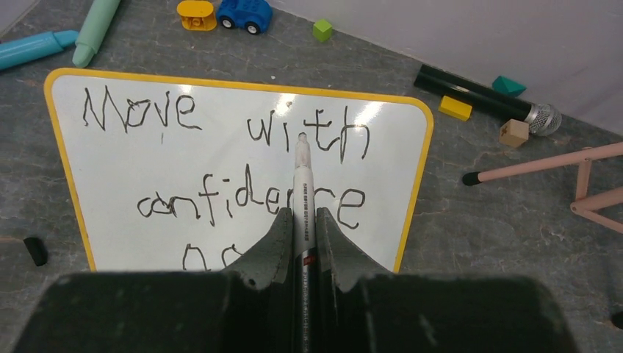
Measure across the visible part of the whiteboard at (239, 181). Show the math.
Physical size ≈ 34.7 cm
Opposite edges: (64, 167), (416, 196)
Apparent size = √((416 − 64)² + (196 − 167)²) = 353 px
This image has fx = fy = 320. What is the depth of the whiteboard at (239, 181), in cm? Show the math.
Depth = focal length × physical size ÷ apparent size = 320 × 34.7 ÷ 353 = 31.5 cm
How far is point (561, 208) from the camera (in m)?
0.483
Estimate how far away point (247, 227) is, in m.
0.332
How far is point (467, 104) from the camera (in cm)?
52.9
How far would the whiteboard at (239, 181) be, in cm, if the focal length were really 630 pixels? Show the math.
Depth = focal length × physical size ÷ apparent size = 630 × 34.7 ÷ 353 = 61.9 cm
